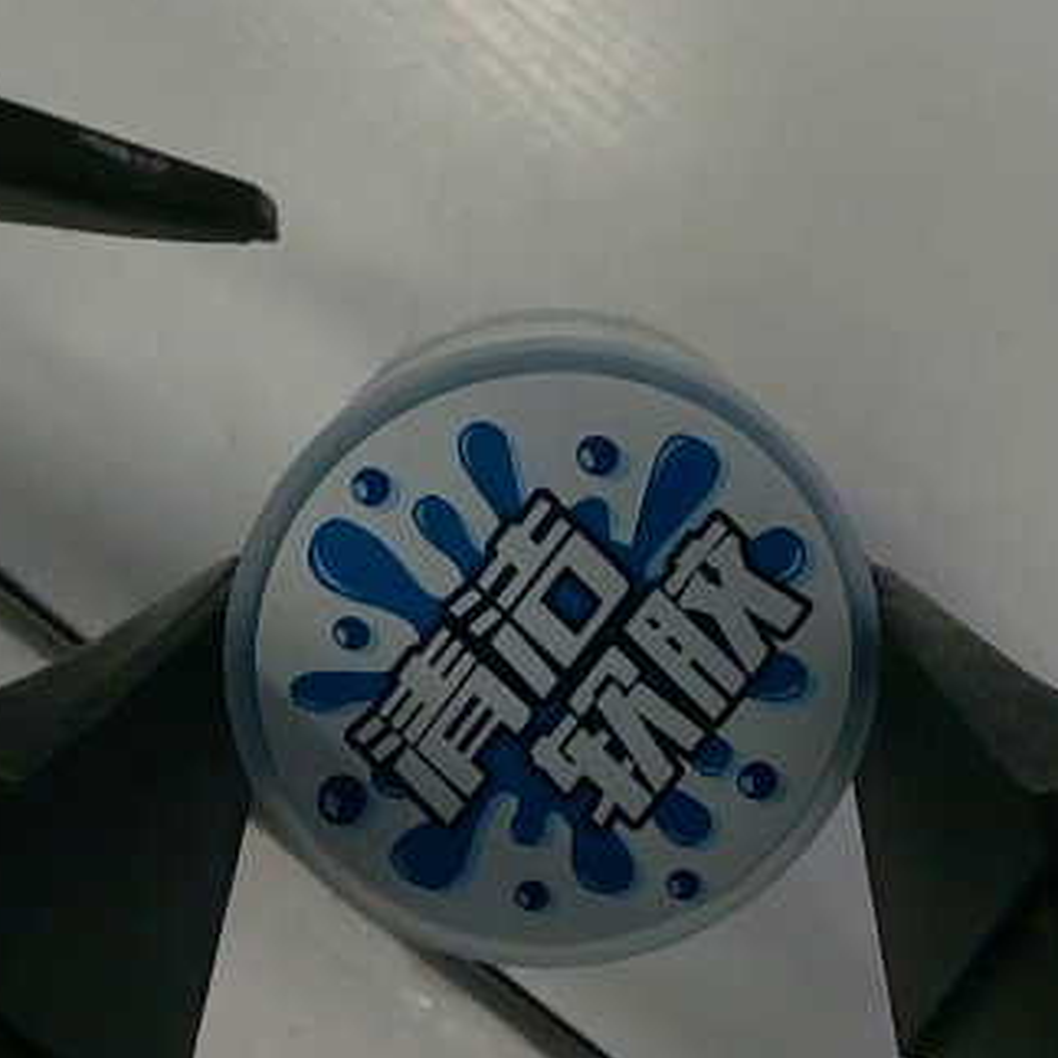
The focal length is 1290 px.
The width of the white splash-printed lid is 6.2 centimetres.
